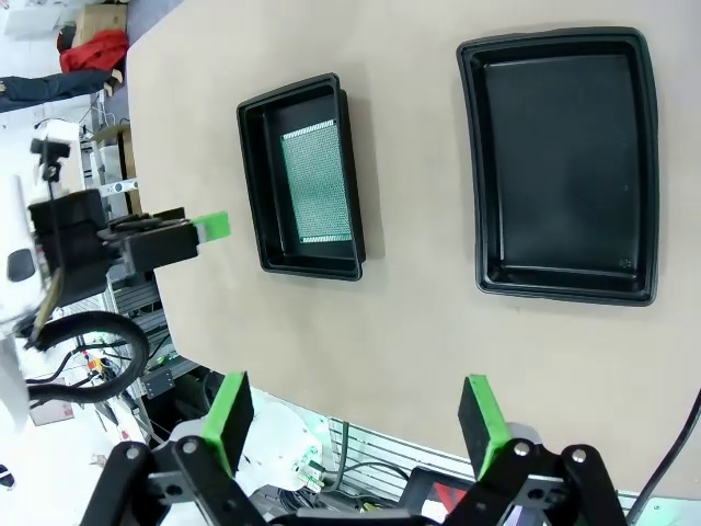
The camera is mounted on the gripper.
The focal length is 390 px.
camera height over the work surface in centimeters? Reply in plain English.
The lens's height over the work surface is 31.1 cm.
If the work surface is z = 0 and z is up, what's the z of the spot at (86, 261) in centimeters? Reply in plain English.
The spot at (86, 261) is 22.9 cm above the work surface.
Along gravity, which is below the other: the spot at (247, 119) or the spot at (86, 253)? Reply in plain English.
Of the spot at (247, 119) and the spot at (86, 253), the spot at (247, 119) is lower.
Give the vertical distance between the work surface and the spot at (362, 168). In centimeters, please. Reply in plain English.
Measured up from the work surface, the spot at (362, 168) is at 0.0 cm.
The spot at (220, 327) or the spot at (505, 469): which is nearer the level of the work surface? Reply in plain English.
The one that's lower is the spot at (220, 327).
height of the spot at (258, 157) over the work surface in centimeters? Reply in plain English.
Relative to the work surface, the height of the spot at (258, 157) is 1.6 cm.
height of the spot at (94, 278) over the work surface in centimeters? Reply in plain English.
Relative to the work surface, the height of the spot at (94, 278) is 22.4 cm.
